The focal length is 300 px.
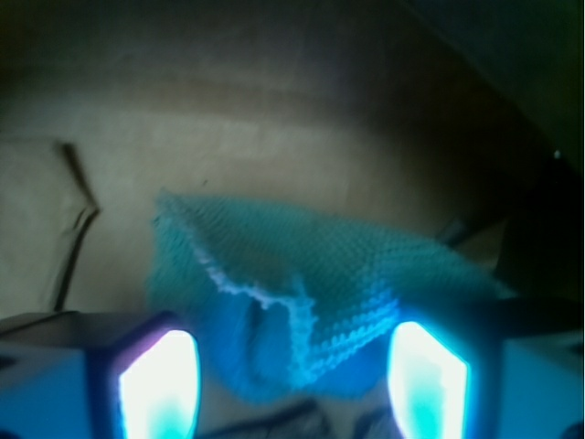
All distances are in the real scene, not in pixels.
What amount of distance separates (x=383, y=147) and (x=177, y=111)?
64 millimetres

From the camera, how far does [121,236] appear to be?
9.3 centimetres

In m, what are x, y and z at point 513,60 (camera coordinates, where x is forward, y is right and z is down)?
(0.081, 0.069, -0.048)

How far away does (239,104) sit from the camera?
0.294ft

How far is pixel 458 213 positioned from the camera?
0.097m

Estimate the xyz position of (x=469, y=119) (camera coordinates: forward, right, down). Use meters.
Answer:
(0.089, 0.059, -0.032)

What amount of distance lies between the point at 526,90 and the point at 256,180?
0.087 m

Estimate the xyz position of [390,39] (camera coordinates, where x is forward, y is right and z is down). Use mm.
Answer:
(79, 31, -50)

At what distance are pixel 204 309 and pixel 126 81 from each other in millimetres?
72

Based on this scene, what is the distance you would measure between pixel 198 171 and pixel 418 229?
7.3 centimetres

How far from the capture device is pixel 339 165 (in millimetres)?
95

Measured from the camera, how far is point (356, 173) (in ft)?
0.312

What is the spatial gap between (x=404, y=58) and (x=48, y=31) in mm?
100

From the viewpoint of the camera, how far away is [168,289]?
0.093 meters

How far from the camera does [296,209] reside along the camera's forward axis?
0.092 metres

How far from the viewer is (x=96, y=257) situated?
0.304ft

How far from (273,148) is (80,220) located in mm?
64

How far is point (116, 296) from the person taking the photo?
94mm
